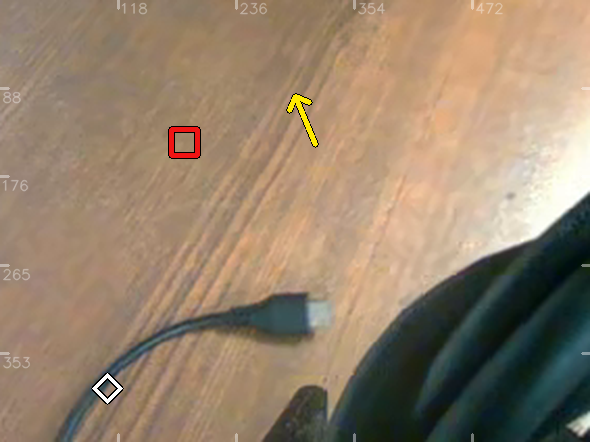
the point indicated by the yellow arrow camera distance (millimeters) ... 441
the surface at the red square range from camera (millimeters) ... 429
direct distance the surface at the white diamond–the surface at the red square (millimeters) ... 152
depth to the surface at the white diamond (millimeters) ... 357
